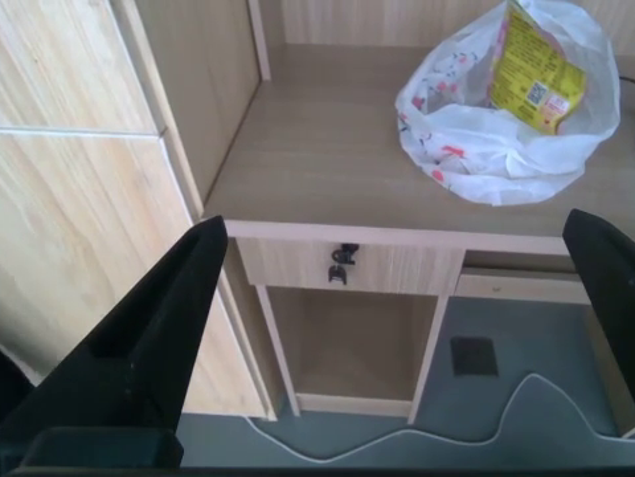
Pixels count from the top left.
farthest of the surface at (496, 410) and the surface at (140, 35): surface at (496, 410)
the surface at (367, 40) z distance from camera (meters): 0.760
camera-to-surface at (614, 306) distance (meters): 0.096
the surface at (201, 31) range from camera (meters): 0.483
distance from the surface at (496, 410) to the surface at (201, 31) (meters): 0.967
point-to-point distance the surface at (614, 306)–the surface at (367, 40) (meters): 0.756
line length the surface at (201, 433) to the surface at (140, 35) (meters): 0.867
